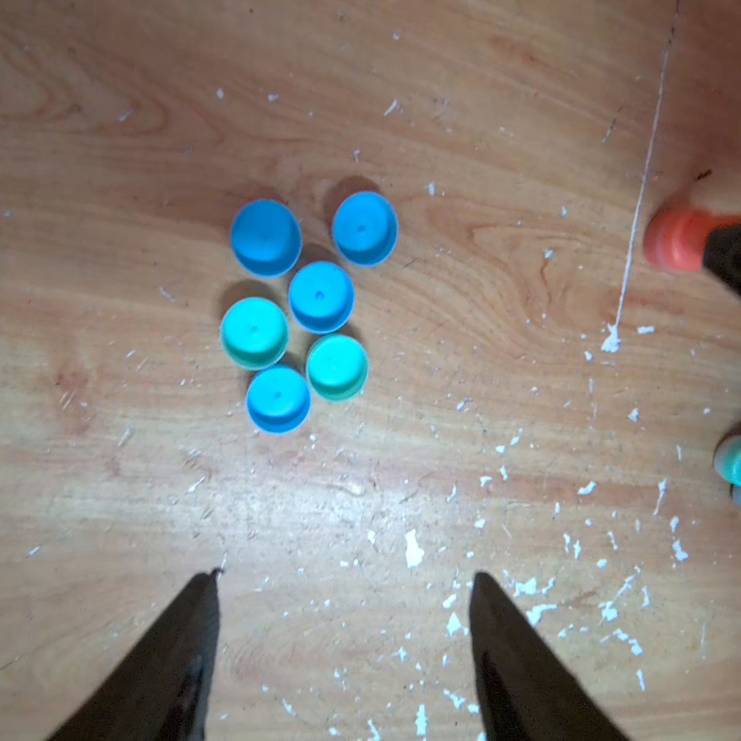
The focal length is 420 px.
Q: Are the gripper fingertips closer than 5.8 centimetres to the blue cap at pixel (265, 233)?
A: No.
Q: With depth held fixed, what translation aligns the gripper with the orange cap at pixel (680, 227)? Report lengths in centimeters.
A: Right 15.5 centimetres / up 5.3 centimetres.
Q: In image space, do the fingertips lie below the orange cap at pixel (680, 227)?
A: Yes.
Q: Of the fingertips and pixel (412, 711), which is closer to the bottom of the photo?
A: Pixel (412, 711).
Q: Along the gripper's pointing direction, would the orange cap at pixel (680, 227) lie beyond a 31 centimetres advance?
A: No.
